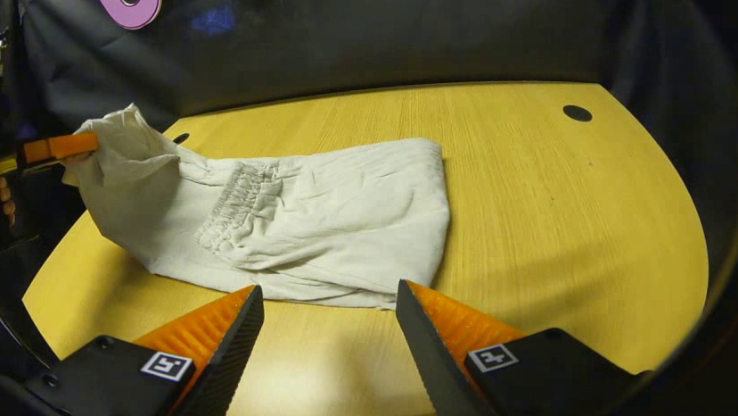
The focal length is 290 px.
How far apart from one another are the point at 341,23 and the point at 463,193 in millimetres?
397

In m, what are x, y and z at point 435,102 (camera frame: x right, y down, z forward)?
(0.125, -0.209, 0.472)

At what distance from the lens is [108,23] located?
0.308 meters

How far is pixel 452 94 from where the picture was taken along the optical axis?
48.4 centimetres

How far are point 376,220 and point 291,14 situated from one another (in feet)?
1.469

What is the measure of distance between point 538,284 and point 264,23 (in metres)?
0.617

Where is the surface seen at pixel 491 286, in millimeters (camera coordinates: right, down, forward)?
(112, 82, 234)

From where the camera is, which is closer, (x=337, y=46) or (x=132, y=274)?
(x=132, y=274)

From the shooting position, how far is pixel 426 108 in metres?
0.463

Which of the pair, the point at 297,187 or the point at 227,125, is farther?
the point at 227,125

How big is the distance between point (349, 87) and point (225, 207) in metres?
0.402

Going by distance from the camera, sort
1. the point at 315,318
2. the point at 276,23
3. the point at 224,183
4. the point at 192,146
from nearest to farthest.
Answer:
the point at 315,318 → the point at 224,183 → the point at 276,23 → the point at 192,146

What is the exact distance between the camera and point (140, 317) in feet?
0.804

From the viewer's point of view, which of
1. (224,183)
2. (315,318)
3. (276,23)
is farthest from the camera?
(276,23)

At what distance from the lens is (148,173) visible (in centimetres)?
26.4

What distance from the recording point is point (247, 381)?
0.199m

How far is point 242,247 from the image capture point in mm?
273

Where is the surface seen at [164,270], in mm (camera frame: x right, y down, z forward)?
(-247, 100, 283)

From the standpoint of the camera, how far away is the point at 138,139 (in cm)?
25.5

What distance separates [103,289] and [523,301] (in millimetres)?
530

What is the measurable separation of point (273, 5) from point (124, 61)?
1.475ft

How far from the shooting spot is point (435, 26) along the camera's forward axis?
1.303ft

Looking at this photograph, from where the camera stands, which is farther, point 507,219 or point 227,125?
point 227,125
